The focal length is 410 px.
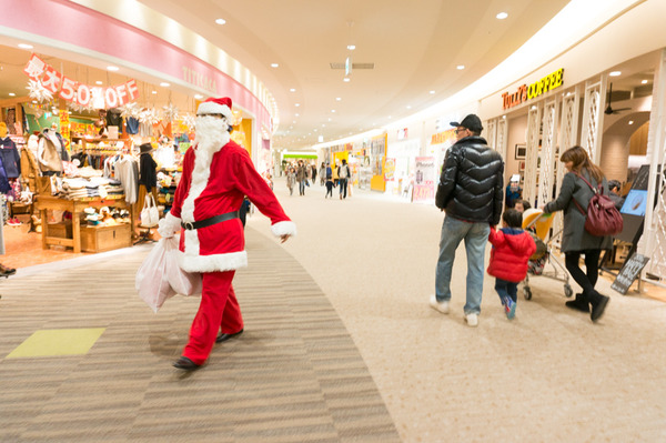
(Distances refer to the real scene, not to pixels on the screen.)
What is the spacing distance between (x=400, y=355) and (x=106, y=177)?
5.46 m

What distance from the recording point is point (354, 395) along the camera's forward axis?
7.44 feet

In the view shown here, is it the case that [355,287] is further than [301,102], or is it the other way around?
[301,102]

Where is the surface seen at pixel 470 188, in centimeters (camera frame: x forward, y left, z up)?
(318, -106, 26)

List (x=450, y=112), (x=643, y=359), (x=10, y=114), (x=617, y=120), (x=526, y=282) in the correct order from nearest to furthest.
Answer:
(x=643, y=359)
(x=526, y=282)
(x=617, y=120)
(x=10, y=114)
(x=450, y=112)

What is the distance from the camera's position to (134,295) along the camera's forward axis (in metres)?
3.96

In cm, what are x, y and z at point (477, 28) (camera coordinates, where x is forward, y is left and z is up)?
(675, -239, 318)

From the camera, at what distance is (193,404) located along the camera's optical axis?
2156mm

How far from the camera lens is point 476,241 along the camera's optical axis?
3301mm

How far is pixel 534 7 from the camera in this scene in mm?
5840

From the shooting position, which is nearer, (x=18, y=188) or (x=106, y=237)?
(x=106, y=237)

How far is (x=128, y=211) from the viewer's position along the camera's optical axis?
21.0ft

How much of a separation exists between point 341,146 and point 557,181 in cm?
2875

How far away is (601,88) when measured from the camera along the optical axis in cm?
578

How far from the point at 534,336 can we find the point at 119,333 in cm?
313

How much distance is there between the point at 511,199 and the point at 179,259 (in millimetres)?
8076

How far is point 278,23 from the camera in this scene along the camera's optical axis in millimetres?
6738

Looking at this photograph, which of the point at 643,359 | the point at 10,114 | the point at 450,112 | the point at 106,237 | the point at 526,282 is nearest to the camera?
the point at 643,359

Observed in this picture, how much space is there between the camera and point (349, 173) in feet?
54.6

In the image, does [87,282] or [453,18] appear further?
[453,18]

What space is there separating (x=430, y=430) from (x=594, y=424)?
0.84m

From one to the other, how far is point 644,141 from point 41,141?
1311cm

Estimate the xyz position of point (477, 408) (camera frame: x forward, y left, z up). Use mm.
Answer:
(2182, -772, -993)
